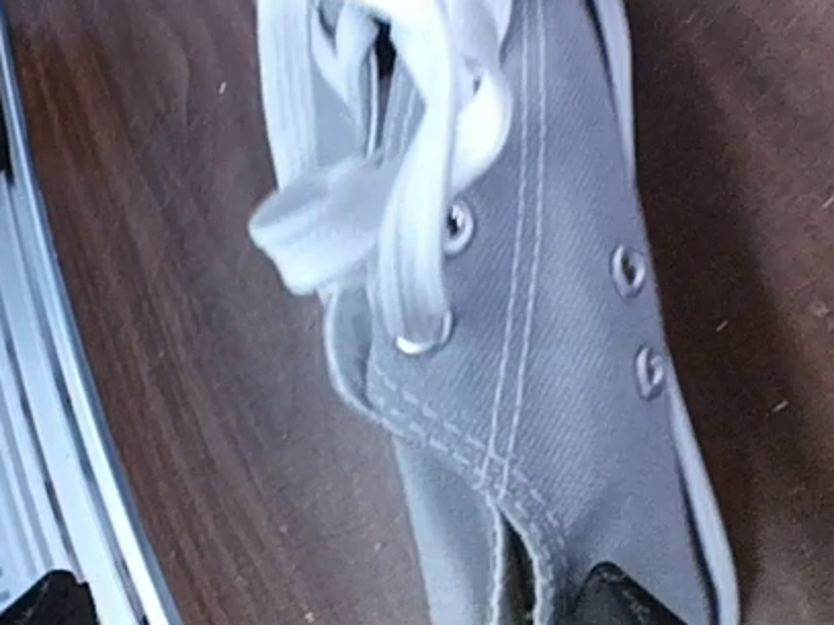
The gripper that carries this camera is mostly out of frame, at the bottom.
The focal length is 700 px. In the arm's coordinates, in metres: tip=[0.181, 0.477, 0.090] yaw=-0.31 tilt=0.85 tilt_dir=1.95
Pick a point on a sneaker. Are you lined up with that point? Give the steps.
Sneaker: pixel (552, 437)
Spot straight below the gripper: (521, 516)
Gap right in the picture ≈ 0.028 m
Gap up in the picture ≈ 0.025 m
Picture right, in the arm's axes = (cos(yaw), sin(yaw)) = (cos(-0.31), sin(-0.31)) = (0.952, -0.305)
Picture up, in the arm's axes = (-sin(yaw), cos(yaw)) = (0.305, 0.952)
Move = gap right × picture right + gap up × picture up = 0.028 × (0.952, -0.305) + 0.025 × (0.305, 0.952) = (0.034, 0.015) m
Target = tip + move = (0.181, 0.477) + (0.034, 0.015) = (0.215, 0.492) m
Length of the move = √(0.034² + 0.015²) = 0.037 m
Lined up (within 0.02 m)? 0.037 ≥ 0.02, so no
